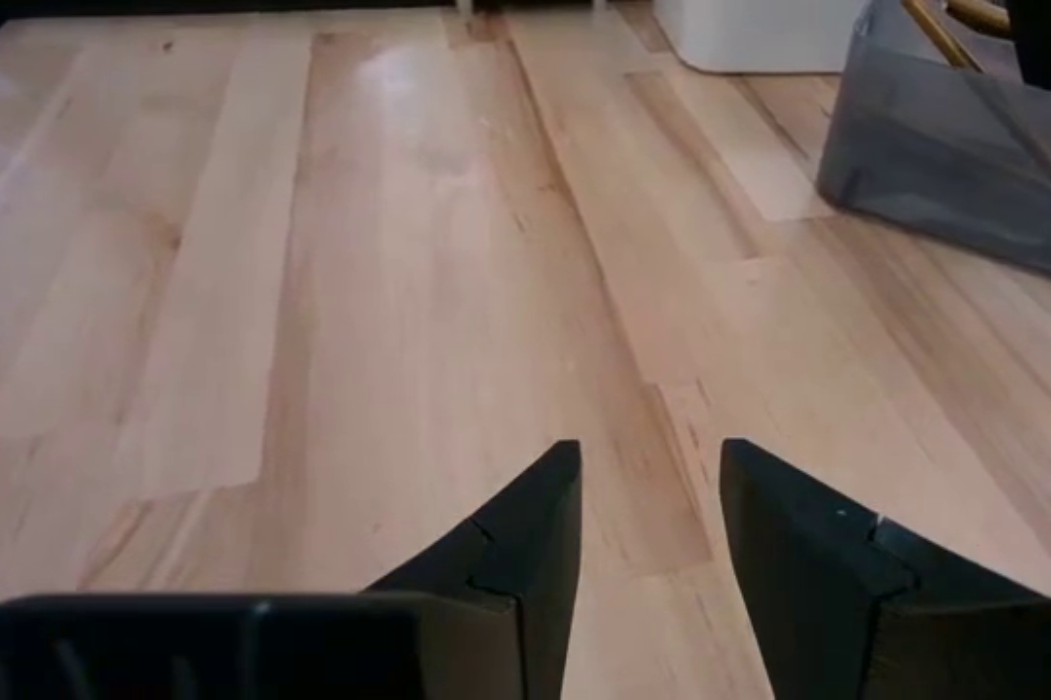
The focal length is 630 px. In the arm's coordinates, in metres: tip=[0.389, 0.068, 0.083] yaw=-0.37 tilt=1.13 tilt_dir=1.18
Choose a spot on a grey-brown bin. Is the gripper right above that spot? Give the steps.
Grey-brown bin: pixel (1034, 158)
Going straight down, the gripper lands at: (624, 652)
Offset right in the image: about 0.182 m
Offset up in the image: about 0.193 m
Image right, in the arm's axes = (cos(yaw), sin(yaw)) = (cos(-0.37), sin(-0.37)) = (0.932, -0.362)
Image up, in the arm's axes = (-sin(yaw), cos(yaw)) = (0.362, 0.932)
Move = offset right * image right + offset up * image up = 0.182 * (0.932, -0.362) + 0.193 * (0.362, 0.932) = (0.239, 0.114) m
Goal = tip + move = (0.389, 0.068) + (0.239, 0.114) = (0.628, 0.182) m
Length of the move = sqrt(0.239^2 + 0.114^2) = 0.265 m
Lined up (within 0.02 m)? 0.265 >= 0.02, so no
